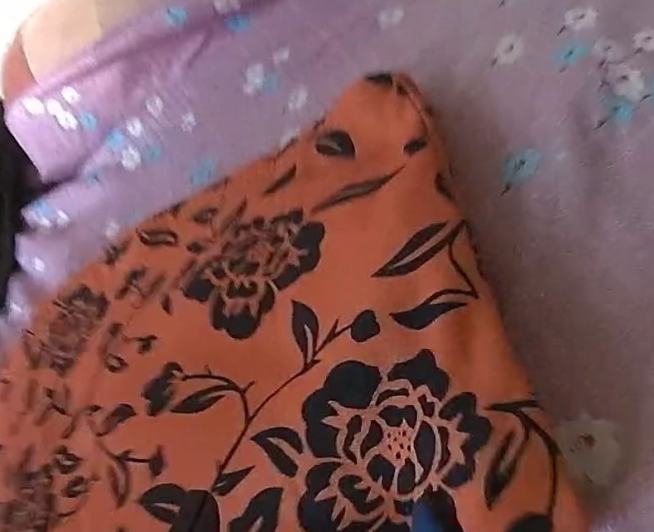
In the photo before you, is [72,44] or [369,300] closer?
[369,300]

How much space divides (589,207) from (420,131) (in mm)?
86

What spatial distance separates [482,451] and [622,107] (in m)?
0.18

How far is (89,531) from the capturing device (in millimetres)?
199

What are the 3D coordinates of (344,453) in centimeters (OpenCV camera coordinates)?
(0.6, 6.2, 16.0)

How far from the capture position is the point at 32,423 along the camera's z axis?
29.5 centimetres

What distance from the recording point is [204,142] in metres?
0.41

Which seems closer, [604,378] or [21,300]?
[604,378]

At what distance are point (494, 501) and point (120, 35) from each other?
55.9cm

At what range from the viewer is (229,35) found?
49.5 cm

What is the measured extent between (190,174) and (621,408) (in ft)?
1.12

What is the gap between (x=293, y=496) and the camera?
16.2 cm

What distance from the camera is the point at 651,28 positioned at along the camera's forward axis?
219 mm

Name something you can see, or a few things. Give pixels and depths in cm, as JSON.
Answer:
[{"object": "orange floral garment", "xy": [301, 362], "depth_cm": 19.0}]

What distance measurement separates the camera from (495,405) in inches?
5.41

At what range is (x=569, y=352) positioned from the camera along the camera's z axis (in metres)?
0.16

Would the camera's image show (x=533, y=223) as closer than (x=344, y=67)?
Yes

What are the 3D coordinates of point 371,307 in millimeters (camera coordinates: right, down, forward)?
(15, 14, 177)
